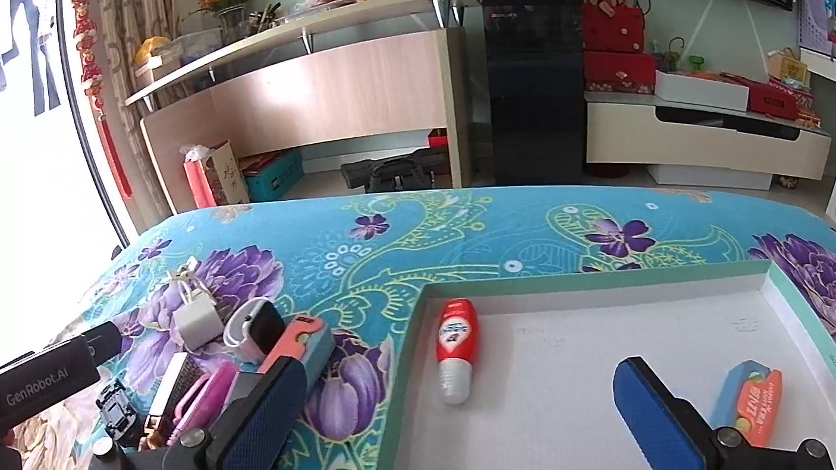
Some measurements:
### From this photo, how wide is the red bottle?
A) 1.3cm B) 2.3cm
B)

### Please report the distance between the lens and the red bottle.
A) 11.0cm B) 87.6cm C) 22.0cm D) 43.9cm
C)

